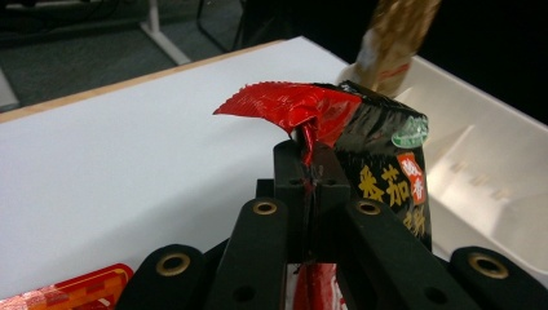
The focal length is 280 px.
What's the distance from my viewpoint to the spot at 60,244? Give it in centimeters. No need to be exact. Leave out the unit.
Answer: 20
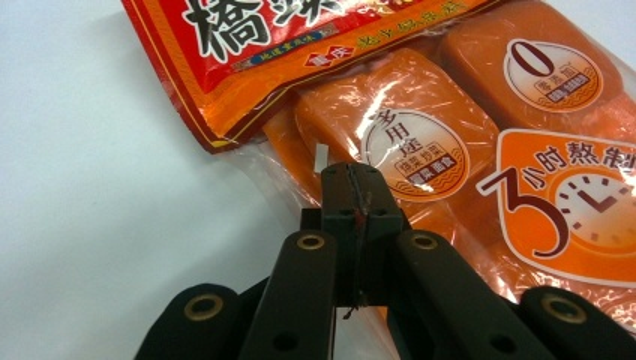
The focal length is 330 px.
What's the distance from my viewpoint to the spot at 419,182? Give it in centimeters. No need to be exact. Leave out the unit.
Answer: 11
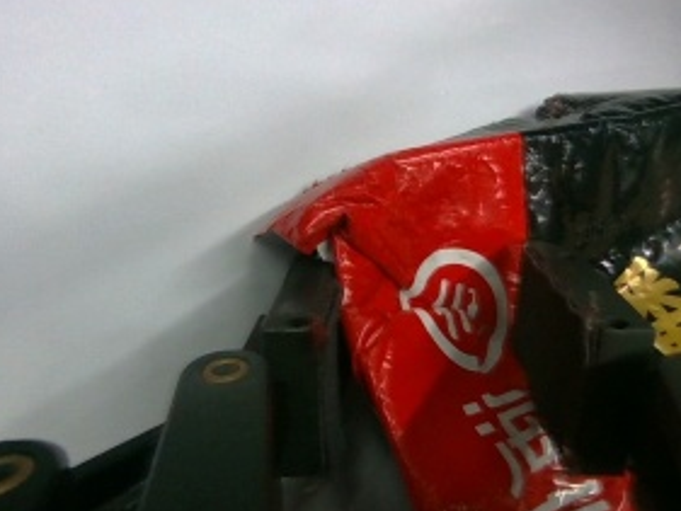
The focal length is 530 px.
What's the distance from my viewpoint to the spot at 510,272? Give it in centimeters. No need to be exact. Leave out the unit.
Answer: 9
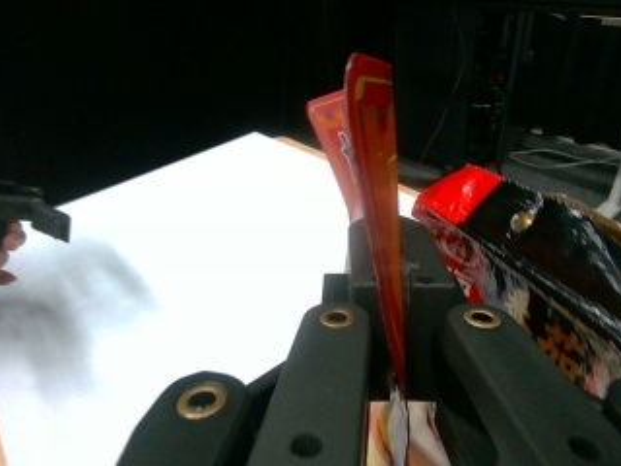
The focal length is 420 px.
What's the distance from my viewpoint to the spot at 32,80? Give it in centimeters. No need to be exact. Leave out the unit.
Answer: 106
